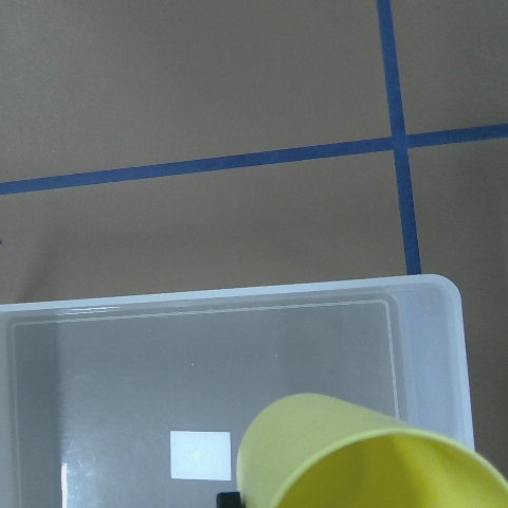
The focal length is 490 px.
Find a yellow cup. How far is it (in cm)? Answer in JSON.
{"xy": [314, 450], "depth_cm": 15.6}
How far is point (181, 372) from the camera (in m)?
0.369
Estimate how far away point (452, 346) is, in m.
0.261
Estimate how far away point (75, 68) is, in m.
0.396
